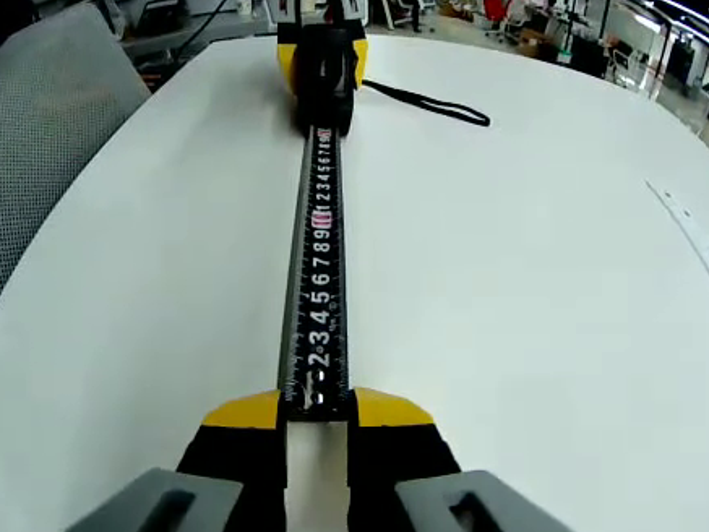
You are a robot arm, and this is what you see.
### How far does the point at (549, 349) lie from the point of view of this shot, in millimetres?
155 mm.

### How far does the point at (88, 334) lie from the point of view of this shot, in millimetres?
137 mm.

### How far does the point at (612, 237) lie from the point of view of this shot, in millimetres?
214 mm.

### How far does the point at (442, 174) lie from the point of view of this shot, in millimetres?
243 mm.

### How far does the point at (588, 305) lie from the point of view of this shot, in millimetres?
173 mm.

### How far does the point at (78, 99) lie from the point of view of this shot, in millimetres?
235 mm.

